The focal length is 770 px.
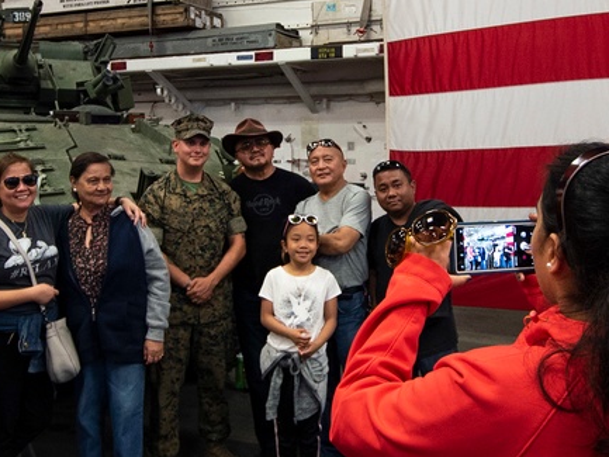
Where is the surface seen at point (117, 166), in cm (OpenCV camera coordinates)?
(-106, -35, 429)

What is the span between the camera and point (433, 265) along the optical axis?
1244 mm

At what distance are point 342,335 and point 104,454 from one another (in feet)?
4.47

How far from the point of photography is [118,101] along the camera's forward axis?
260 inches

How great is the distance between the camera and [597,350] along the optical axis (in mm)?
884

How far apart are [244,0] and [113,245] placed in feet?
22.5

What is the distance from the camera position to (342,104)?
9.00 metres

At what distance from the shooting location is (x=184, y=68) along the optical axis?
8547 millimetres

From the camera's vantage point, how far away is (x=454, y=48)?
4.41 m

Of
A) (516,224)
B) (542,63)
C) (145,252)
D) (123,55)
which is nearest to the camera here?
(516,224)

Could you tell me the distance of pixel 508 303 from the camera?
4.34 metres

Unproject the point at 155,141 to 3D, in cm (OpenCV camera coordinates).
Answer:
(-105, -62, 532)

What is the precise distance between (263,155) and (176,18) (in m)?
5.48

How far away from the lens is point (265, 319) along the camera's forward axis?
3.32 metres

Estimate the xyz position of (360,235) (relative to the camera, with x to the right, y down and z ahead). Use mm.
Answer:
(255, 27, 3549)

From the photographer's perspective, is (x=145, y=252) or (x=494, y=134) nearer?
(x=145, y=252)

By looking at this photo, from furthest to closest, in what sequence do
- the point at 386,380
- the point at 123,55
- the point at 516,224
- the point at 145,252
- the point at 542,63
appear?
the point at 123,55, the point at 542,63, the point at 145,252, the point at 516,224, the point at 386,380

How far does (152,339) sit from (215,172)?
6.57 feet

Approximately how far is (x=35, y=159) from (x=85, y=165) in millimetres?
1103

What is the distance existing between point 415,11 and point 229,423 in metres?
2.57

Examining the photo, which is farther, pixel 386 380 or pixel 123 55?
pixel 123 55

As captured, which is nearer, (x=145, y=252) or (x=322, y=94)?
(x=145, y=252)

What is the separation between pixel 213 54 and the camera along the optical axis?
835cm
